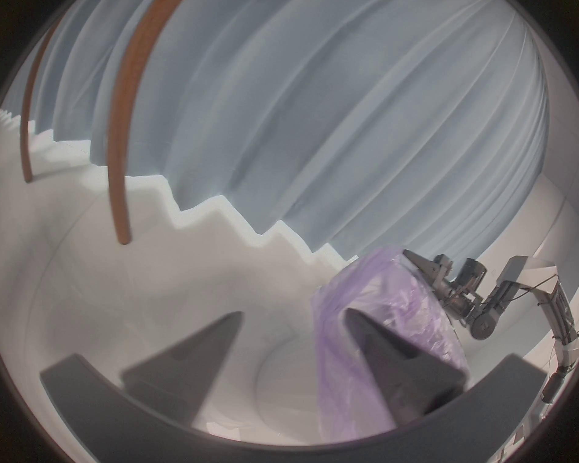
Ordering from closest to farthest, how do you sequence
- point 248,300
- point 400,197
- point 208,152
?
1. point 208,152
2. point 248,300
3. point 400,197

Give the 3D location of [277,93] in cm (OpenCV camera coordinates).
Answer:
(-2.4, -26.8, 24.6)

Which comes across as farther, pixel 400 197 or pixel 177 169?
pixel 400 197

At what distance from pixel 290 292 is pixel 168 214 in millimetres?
347

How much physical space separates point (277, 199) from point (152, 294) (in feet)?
0.997

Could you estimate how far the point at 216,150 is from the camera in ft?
0.859

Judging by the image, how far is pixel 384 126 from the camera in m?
0.315

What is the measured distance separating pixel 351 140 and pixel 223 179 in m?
0.338

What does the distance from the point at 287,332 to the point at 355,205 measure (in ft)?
1.164

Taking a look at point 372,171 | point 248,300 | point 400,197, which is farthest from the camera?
point 400,197

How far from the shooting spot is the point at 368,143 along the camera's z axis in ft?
1.134

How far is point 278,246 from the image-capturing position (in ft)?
1.554

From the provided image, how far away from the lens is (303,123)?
27.4 cm

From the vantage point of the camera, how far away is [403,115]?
0.283 meters

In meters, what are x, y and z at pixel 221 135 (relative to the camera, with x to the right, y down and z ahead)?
(-0.121, -0.170, 0.241)

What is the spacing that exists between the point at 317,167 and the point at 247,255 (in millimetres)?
257

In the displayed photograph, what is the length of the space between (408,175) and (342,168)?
23.7 centimetres

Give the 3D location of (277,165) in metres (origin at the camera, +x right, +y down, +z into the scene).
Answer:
(-0.026, -0.143, 0.328)

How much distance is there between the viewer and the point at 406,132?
11.62 inches

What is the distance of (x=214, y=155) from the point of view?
26.8cm

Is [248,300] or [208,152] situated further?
[248,300]

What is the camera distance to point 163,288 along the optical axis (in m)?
0.209

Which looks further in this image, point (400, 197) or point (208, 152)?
point (400, 197)
